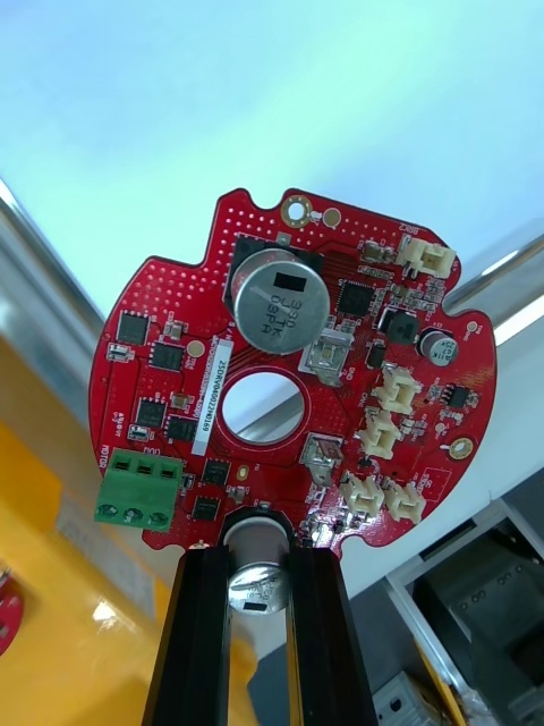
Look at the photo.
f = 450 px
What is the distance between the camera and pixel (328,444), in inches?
Looks like 4.6 in.

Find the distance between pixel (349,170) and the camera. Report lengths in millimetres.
It's 199 mm away.

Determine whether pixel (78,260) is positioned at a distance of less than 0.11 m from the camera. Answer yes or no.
No

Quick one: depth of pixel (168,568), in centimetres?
The depth is 24.9 cm.

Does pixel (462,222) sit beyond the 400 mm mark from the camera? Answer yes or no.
No

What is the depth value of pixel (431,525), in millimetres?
Around 297 mm.

